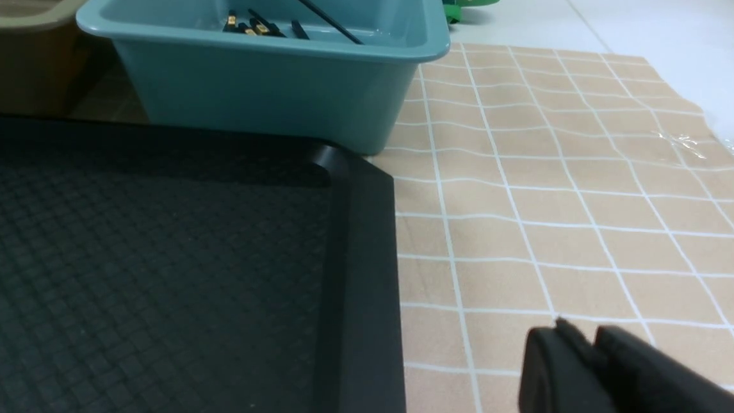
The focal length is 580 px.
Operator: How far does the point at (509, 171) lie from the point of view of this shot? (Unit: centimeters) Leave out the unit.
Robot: 43.3
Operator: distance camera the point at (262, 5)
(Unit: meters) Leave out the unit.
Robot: 0.604
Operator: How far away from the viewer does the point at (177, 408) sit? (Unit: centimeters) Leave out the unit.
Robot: 25.2
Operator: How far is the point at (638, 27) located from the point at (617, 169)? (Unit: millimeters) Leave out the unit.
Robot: 359
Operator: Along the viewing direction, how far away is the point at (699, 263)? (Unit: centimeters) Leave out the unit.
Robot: 36.8
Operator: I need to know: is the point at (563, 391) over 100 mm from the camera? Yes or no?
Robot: no
